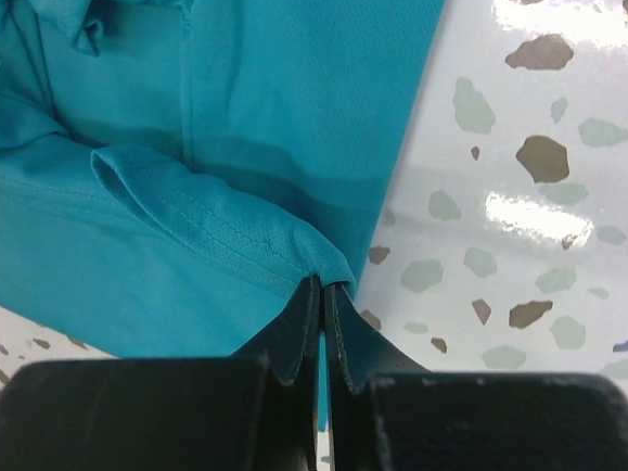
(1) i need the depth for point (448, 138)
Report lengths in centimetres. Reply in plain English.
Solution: The distance between the lens and point (448, 138) is 16.5 cm.
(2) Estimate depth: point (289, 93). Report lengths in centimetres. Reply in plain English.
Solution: From the viewpoint of this photo, point (289, 93) is 16.7 cm away.
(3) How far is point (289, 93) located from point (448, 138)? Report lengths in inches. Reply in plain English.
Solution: The direct distance between point (289, 93) and point (448, 138) works out to 2.5 in.
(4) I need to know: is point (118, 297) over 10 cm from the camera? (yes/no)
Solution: Yes
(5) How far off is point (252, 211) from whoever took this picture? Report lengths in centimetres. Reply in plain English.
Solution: The camera sees point (252, 211) at a depth of 16.5 cm.
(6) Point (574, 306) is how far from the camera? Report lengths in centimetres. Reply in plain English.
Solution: The distance from the camera to point (574, 306) is 18.0 cm.
